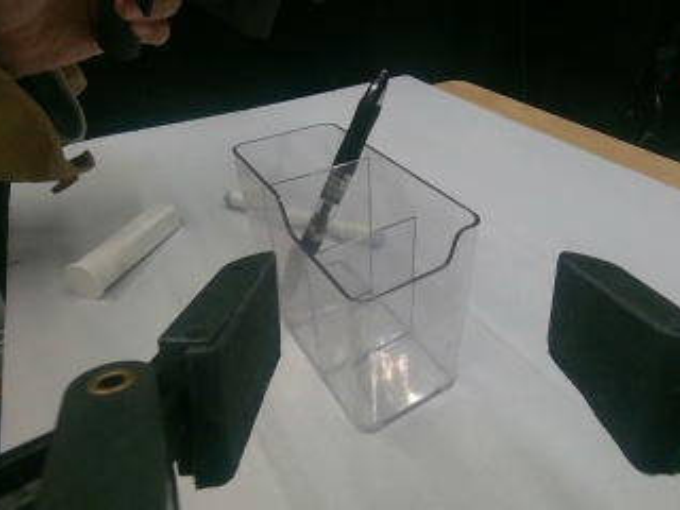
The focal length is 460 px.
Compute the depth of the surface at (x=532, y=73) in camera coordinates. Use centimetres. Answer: 154.0
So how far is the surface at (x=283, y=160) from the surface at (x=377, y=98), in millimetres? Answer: 66
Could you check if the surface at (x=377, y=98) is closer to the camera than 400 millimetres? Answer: yep
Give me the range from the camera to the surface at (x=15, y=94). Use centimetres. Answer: 27.9
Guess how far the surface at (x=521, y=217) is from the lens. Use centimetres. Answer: 36.2
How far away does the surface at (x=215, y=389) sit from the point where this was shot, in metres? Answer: 0.067
